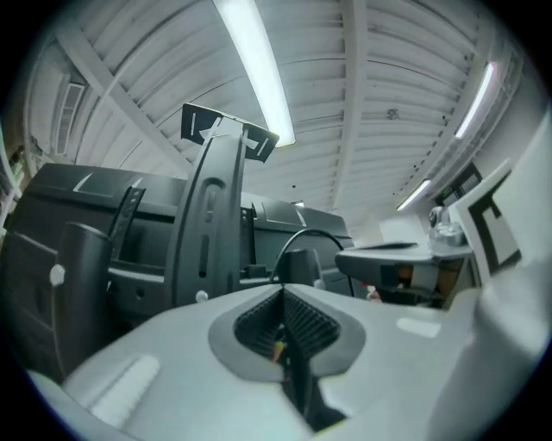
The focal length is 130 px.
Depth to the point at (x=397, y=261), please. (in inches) 3.2in
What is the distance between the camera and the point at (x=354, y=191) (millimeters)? 2401mm
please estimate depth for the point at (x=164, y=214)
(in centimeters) 19.0cm
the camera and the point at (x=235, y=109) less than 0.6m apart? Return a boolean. false
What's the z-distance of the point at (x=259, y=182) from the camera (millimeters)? 1959mm
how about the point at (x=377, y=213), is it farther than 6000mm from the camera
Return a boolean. false
